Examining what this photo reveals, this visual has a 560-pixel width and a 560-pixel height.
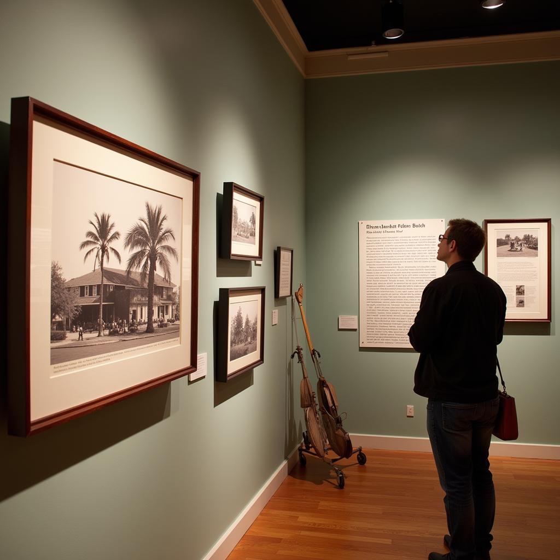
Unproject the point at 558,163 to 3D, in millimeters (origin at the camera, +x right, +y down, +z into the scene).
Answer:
(2289, -955, 4336)

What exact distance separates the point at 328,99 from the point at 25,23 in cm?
371

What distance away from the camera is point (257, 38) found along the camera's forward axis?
131 inches

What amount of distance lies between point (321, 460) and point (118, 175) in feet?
10.7

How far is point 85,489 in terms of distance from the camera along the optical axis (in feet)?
5.21

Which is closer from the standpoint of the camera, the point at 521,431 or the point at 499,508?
the point at 499,508

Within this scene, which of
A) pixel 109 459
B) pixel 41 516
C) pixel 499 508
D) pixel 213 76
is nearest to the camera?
pixel 41 516

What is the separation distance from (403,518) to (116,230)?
8.40ft

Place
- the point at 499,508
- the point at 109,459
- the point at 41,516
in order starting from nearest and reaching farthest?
the point at 41,516, the point at 109,459, the point at 499,508

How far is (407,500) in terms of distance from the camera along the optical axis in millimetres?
3480

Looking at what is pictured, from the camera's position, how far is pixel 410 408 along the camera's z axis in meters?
4.53

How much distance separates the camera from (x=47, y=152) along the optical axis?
1.34 metres

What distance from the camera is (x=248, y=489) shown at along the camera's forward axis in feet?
10.2

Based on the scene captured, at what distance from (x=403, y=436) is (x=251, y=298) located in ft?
7.66

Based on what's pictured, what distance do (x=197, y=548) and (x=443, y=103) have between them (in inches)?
154

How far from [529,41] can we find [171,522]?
4.46m

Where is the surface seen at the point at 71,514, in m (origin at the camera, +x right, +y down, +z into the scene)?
(-0.60, 0.67, 1.52)

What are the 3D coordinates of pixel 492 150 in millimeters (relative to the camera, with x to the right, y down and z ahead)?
(1784, -1091, 4434)

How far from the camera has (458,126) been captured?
4500 millimetres

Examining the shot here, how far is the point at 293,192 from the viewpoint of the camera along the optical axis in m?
4.29

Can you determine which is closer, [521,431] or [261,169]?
[261,169]

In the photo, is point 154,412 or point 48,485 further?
point 154,412

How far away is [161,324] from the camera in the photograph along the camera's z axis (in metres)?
1.94
